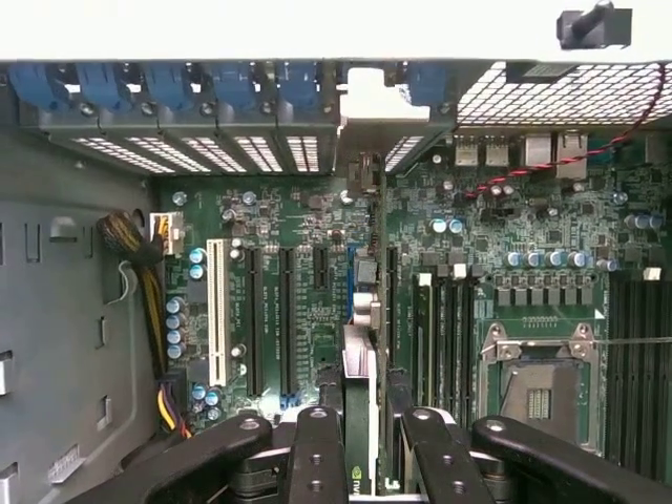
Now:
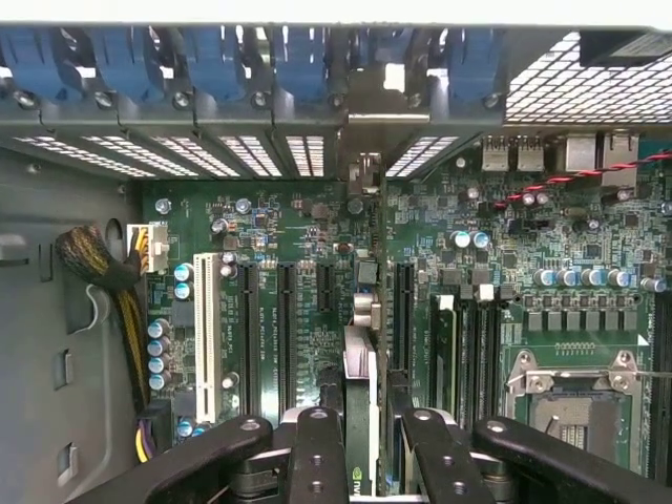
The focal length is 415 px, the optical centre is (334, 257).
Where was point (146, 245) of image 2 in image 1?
[166, 231]
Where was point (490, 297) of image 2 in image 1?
[463, 275]
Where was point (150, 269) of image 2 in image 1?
[170, 251]
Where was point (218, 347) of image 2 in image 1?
[228, 321]
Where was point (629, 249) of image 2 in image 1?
[586, 234]
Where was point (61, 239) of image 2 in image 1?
[101, 223]
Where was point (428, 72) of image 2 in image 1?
[396, 86]
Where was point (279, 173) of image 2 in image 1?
[280, 169]
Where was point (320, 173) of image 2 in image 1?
[315, 169]
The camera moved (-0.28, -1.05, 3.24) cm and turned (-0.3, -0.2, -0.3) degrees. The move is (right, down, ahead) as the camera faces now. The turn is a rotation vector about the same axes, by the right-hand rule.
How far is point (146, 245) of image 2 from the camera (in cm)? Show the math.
Same point in image 1: (166, 231)
Lens distortion: small
Corrected for the turn = (166, 231) rotated by (0.3, 0.2, 0.3) degrees = (168, 228)
Disparity in x = 168 - 146 = 22 px
Pixels from centre = 168 - 334 = -166 px
Depth = (focal length · move right - pixels from centre · move ahead) / disparity = (415 · (-0.28) - (-166) · 3.24) / 22 = (-116.2 - (-537.84)) / 22 = 421.64 / 22 = 19.2 cm
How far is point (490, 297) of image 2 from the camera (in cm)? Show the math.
Same point in image 1: (463, 275)
Lens distortion: small
Corrected for the turn = (463, 275) rotated by (0.3, 0.2, 0.3) degrees = (464, 274)
Disparity in x = 464 - 490 = -26 px
Pixels from centre = 464 - 334 = 130 px
Depth = (focal length · move right - pixels from centre · move ahead) / disparity = (415 · (-0.28) - 130 · 3.24) / (-26) = (-116.2 - 421.2) / (-26) = -537.4 / (-26) = 20.7 cm
